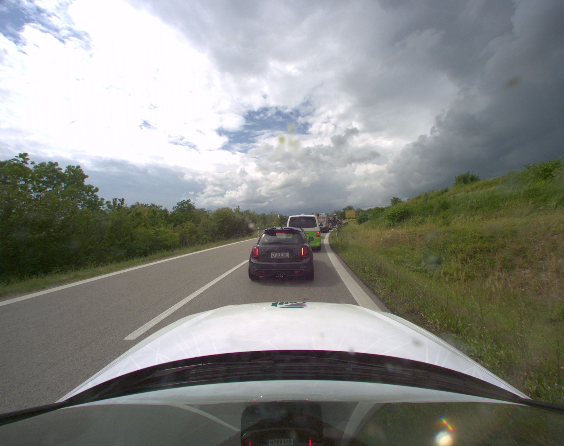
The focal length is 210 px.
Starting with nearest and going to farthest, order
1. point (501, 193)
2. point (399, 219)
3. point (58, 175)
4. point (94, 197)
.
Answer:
point (501, 193)
point (58, 175)
point (94, 197)
point (399, 219)

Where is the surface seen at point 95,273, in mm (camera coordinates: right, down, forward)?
(-6085, 1617, 6740)

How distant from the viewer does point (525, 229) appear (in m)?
6.52

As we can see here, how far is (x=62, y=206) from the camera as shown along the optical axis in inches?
387

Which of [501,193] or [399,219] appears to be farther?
[399,219]

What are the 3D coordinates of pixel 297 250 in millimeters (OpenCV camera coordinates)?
(293, 726, 5371)

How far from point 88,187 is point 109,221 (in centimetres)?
676

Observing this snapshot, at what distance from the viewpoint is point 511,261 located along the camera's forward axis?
5922 millimetres

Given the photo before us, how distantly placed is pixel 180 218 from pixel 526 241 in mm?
67696

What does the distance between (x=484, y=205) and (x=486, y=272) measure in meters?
12.4

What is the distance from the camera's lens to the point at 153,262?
8.50m

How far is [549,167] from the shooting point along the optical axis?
15519mm

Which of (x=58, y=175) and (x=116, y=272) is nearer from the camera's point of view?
(x=116, y=272)

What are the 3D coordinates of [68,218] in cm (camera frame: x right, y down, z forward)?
(-1119, -19, 1086)

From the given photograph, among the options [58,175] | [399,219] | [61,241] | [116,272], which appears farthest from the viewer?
[399,219]

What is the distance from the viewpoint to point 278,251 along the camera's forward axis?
17.9 ft

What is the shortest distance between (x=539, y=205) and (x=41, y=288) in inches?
797

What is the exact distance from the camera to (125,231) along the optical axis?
611 inches

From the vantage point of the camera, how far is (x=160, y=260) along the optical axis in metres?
9.28

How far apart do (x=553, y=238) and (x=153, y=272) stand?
11533 mm

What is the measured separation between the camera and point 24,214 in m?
9.36

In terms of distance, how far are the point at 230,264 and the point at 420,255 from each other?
7.39 meters

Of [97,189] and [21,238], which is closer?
[21,238]
